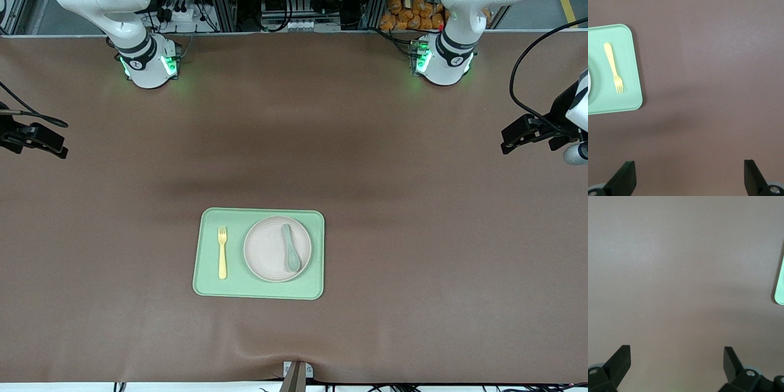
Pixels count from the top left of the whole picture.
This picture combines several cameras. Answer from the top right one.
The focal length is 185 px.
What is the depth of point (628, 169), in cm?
13.5
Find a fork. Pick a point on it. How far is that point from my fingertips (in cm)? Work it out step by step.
Where the fingertips would meet: pixel (689, 162), depth ≈ 16.4 cm
Fork: pixel (613, 67), depth ≈ 57.2 cm
Forward = object depth - fingertip depth = 57.2 - 16.4 = 40.8 cm
Right of the fingertips ≈ -26.5 cm
Down from the fingertips ≈ -14.8 cm
Distance = √(forward² + right² + down²) = √(40.8² + (-26.5)² + (-14.8)²) = 50.9 cm
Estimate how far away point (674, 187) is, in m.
0.645
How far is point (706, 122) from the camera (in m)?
0.601
